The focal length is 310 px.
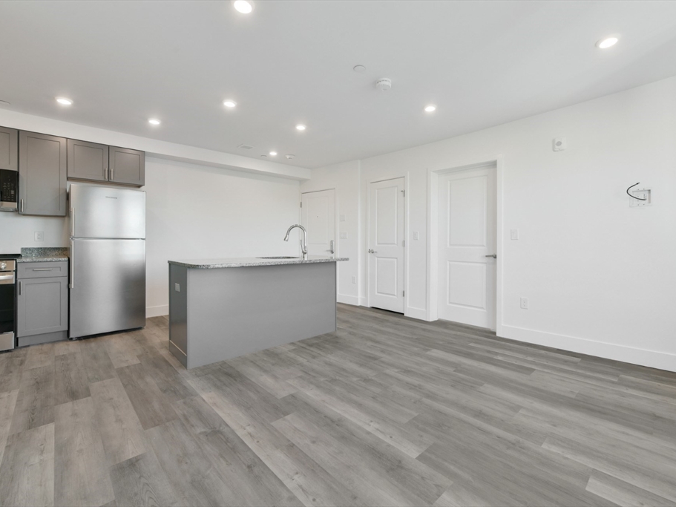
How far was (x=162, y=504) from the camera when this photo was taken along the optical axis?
4.45ft

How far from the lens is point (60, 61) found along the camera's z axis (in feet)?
8.52

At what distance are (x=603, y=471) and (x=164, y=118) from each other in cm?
485

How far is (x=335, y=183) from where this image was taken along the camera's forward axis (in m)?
5.98

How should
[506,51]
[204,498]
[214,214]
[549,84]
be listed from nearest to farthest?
1. [204,498]
2. [506,51]
3. [549,84]
4. [214,214]

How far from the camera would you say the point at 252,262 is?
3.05 metres

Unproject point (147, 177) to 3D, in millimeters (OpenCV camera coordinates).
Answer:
(-2841, -1148, 4785)

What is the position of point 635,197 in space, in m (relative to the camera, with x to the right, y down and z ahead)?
(2.85, -0.53, 2.82)

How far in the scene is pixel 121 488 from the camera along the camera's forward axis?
1.45m

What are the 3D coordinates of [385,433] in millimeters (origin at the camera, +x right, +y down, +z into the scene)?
(287, 1065, 1818)

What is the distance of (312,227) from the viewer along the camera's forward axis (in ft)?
21.4

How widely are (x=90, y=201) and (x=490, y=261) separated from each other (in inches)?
196

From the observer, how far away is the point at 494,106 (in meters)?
3.25

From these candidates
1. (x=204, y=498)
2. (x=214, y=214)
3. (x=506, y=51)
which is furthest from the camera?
(x=214, y=214)

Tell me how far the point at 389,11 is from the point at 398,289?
3.82 meters

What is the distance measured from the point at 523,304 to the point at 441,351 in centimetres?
125

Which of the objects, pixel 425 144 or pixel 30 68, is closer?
pixel 30 68

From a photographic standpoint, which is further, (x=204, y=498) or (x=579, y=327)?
(x=579, y=327)

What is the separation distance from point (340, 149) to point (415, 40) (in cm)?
281

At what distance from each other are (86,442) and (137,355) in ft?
4.92

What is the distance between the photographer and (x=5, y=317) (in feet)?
11.5

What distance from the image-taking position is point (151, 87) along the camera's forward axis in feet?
9.82

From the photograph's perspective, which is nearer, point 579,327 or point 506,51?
point 506,51
